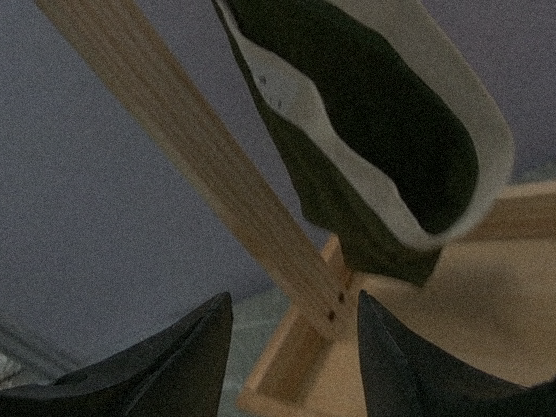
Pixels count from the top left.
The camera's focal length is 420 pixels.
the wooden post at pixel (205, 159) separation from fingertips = 18 cm
